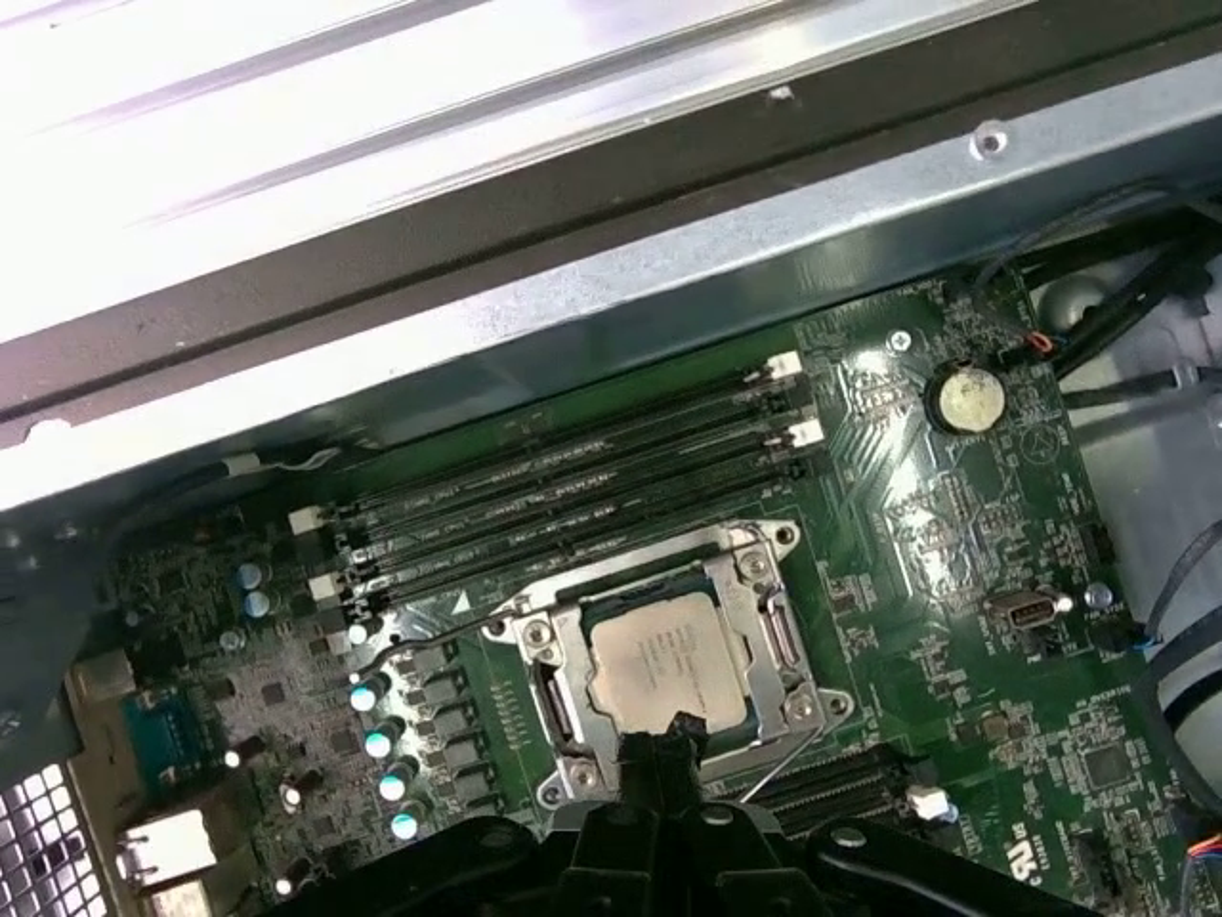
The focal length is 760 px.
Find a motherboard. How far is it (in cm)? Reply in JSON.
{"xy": [816, 533], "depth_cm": 23.8}
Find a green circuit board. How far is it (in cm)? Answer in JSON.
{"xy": [927, 524], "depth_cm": 23.7}
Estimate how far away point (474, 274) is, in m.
0.09
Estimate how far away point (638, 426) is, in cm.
23.7
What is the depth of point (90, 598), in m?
0.20
